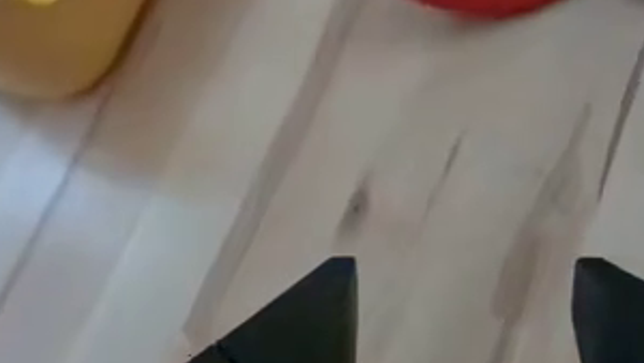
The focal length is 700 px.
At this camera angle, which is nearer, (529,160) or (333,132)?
(529,160)

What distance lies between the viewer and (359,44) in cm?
29.2

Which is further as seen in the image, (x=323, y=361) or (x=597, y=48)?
(x=597, y=48)

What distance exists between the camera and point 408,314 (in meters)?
0.241

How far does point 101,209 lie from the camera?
0.314 meters

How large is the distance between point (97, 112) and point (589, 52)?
0.222m

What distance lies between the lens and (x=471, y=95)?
0.861ft

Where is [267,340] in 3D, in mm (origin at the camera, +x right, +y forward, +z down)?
(-6, 77, 17)

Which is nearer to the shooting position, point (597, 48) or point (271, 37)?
point (597, 48)

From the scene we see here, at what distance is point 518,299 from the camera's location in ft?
0.747

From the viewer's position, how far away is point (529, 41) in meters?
0.261

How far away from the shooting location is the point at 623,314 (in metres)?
0.082

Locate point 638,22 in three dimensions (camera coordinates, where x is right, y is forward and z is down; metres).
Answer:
(0.118, 0.246, -0.059)

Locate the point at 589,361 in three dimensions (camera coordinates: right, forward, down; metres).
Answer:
(0.038, 0.096, 0.026)

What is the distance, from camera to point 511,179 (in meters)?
0.244

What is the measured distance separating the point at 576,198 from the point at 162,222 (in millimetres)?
167

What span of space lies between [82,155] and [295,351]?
278 millimetres

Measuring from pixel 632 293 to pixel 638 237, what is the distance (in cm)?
14.7

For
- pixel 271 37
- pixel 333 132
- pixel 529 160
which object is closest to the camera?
pixel 529 160

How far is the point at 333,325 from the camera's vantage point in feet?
0.278

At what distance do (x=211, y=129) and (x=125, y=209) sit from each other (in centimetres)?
5.0

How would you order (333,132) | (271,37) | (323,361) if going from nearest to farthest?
(323,361), (333,132), (271,37)

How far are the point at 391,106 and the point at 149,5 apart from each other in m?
0.147
